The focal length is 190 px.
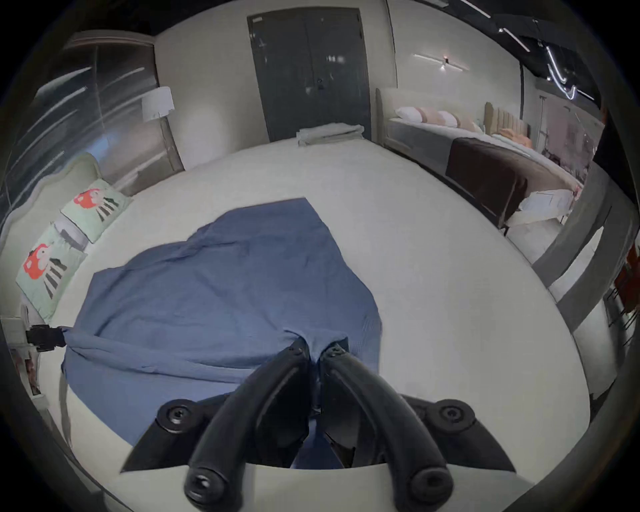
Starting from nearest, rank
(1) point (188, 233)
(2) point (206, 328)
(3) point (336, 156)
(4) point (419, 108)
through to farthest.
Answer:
(2) point (206, 328)
(1) point (188, 233)
(3) point (336, 156)
(4) point (419, 108)

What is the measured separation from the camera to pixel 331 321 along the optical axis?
15.8cm

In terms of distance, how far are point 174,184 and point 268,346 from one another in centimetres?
100.9

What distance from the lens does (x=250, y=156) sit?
0.758 meters

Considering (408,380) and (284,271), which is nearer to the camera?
(408,380)

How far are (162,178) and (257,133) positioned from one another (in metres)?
1.373

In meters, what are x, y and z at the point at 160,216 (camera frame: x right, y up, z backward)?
(-0.488, 0.123, -0.436)

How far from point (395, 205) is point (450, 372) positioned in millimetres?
272

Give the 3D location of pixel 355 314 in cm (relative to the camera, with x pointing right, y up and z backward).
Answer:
(3.3, -5.3, -16.7)

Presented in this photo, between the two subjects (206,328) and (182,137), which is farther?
(182,137)

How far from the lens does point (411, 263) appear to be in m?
0.213

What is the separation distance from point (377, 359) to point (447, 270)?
14.1cm

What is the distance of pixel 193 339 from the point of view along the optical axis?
6.26 inches

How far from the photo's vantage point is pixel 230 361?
0.450 ft

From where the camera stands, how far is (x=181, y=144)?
1876 mm

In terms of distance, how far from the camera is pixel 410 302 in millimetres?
177

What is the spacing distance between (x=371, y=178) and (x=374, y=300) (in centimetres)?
32.6

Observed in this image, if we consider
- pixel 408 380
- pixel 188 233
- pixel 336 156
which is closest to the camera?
pixel 408 380

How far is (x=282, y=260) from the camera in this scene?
22.7 cm

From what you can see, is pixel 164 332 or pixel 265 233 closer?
pixel 164 332

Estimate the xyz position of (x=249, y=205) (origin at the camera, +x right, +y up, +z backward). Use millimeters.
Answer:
(-148, 109, -370)

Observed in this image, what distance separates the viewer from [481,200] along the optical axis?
955 millimetres

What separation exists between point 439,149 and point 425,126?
402 mm
